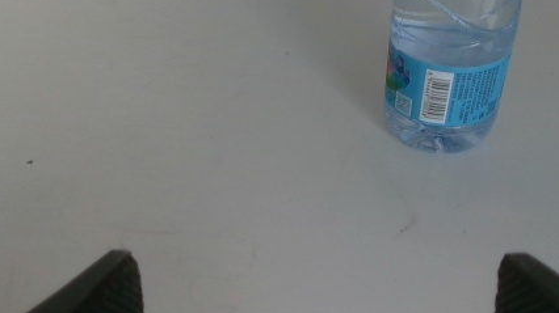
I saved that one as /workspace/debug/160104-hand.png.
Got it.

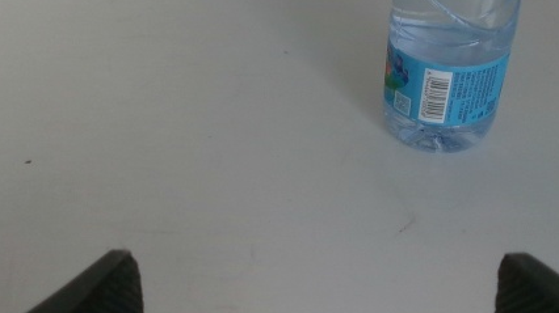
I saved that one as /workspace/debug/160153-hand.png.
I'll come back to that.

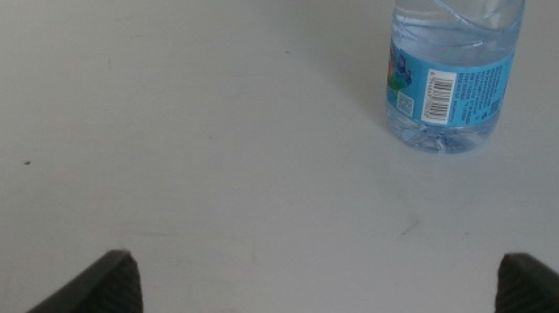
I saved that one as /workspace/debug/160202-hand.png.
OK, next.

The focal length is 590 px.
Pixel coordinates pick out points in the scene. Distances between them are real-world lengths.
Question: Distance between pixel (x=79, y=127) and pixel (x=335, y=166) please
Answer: ~159 millimeters

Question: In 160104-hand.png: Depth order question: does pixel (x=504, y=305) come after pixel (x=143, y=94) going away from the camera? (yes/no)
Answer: No

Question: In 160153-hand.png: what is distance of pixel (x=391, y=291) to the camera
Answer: Pixel (x=391, y=291) sits about 277 millimeters away.

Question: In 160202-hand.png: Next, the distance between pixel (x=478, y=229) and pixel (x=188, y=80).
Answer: About 213 millimeters, straight-line.

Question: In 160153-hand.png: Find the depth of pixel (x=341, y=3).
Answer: I'd estimate 496 millimeters.

